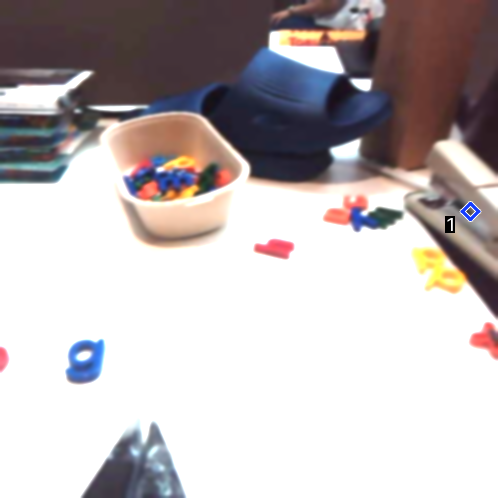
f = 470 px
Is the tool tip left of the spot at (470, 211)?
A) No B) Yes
B

